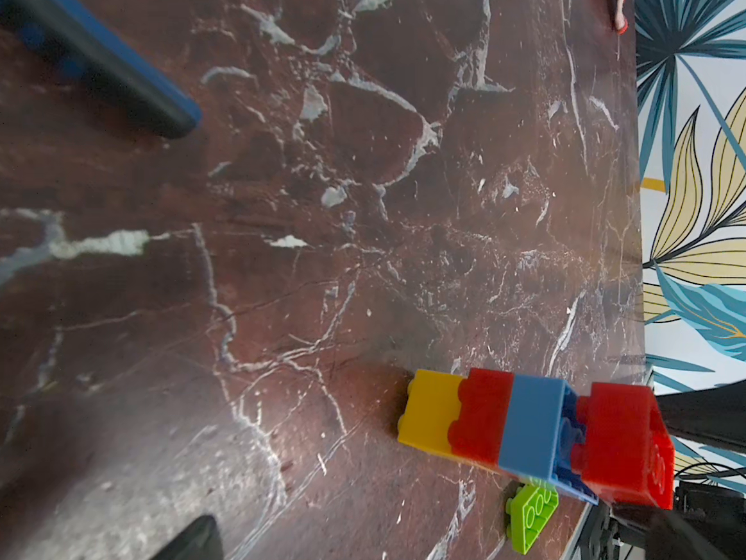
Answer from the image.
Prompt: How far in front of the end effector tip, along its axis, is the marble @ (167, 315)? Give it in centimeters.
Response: Something like 4.2 centimeters.

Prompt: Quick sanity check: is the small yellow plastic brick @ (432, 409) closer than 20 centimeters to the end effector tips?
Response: yes

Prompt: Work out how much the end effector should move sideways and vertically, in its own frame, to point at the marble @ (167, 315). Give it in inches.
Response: It's 2.9 inches left and 1.0 inches up in the gripper's frame.

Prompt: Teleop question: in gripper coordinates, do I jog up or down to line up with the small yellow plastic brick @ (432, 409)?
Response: Move the gripper down.

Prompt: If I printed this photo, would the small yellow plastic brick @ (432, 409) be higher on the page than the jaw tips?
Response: Yes.

